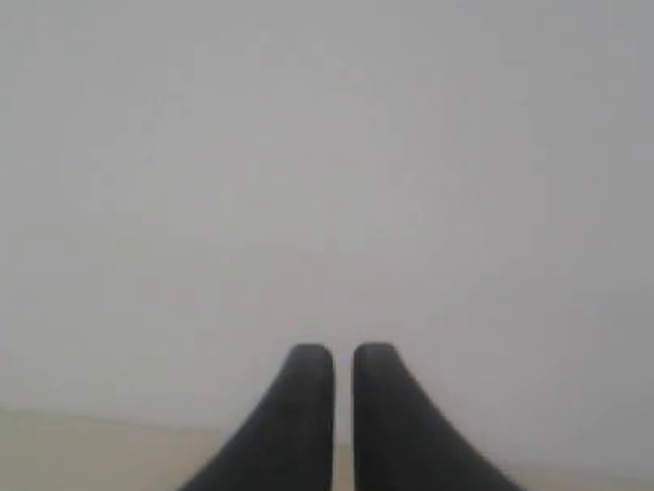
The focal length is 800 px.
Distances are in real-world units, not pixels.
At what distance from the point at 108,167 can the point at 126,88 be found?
0.067 meters

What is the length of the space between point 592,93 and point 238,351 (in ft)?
1.188

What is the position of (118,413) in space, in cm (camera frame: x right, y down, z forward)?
(-18.6, 14.9, 73.1)

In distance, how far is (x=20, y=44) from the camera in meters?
0.637

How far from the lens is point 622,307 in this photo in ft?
2.128

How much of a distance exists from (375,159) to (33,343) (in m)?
0.343

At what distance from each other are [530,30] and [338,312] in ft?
0.899

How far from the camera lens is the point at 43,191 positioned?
0.674 metres

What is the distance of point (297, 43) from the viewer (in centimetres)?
61.5

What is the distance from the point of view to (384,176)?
25.05 inches

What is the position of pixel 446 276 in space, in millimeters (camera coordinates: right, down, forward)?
(98, 25, 658)

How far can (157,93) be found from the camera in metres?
0.637

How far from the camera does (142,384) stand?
726mm

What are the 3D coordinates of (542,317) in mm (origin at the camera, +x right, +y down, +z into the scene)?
(177, 59, 659)

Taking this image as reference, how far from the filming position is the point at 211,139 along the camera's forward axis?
64.4cm

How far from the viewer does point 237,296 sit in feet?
2.249

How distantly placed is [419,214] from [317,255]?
0.092 m

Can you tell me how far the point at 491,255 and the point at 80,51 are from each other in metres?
0.364
